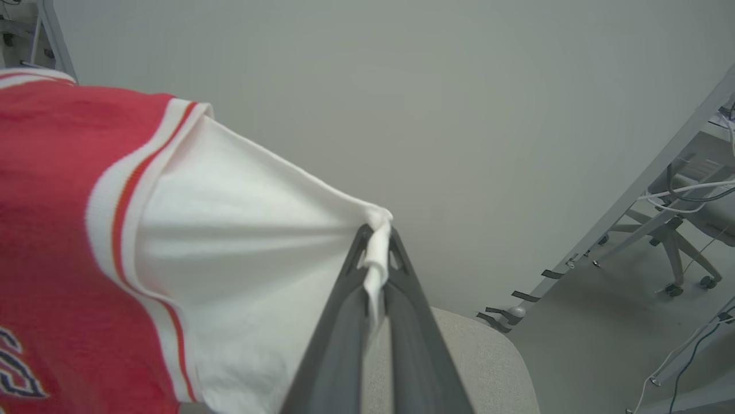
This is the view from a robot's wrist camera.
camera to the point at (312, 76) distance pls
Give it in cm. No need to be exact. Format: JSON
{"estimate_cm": 51}
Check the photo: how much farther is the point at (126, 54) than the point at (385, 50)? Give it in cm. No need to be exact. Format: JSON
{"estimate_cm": 11}
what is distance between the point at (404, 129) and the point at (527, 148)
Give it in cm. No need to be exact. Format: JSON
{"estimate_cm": 22}
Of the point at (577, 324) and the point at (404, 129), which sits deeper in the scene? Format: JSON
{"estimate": "point at (577, 324)"}
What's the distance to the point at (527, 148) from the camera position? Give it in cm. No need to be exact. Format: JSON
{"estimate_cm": 50}
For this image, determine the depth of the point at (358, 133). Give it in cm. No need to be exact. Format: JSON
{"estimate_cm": 55}
